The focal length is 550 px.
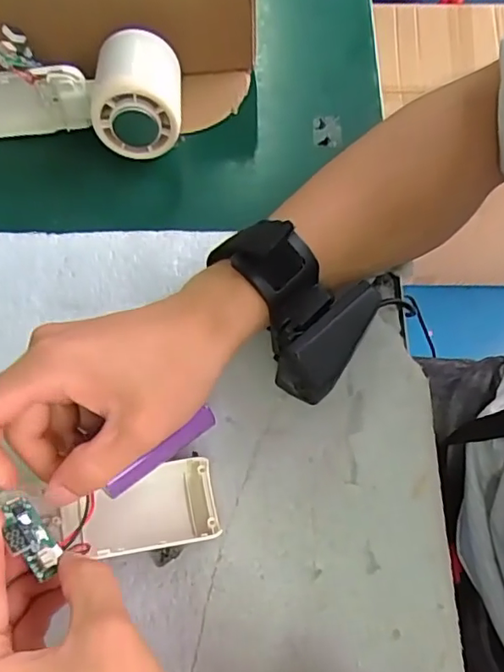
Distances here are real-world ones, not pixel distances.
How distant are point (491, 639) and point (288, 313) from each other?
33.9cm

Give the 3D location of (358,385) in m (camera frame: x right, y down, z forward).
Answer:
(0.060, 0.032, 0.308)

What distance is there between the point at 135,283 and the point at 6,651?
0.704 ft

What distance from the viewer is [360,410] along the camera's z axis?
299mm

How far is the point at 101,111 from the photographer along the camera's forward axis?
0.369 m

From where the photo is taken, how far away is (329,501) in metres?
0.277

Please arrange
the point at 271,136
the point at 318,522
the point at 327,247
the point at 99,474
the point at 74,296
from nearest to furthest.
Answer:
the point at 99,474 < the point at 318,522 < the point at 327,247 < the point at 74,296 < the point at 271,136

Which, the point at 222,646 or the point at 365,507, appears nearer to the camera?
the point at 222,646

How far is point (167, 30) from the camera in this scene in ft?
1.300

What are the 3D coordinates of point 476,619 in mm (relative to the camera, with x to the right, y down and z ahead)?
(189, 241, 433)

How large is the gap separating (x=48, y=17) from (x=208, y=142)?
0.124 meters

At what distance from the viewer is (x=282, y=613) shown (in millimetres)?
252

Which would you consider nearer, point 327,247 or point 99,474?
point 99,474

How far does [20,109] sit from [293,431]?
28.7 centimetres

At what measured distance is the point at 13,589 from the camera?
22.3cm

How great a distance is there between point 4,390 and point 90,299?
0.401 feet

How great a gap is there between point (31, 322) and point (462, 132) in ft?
0.892

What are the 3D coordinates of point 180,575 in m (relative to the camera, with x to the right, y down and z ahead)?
(-0.036, 0.123, 0.261)

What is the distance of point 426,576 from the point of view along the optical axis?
0.851 feet

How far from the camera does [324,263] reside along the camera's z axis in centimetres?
30.4

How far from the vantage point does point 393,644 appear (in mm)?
244

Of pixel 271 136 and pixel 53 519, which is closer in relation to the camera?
pixel 53 519

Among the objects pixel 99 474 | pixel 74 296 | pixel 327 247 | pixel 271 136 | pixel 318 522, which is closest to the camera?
pixel 99 474
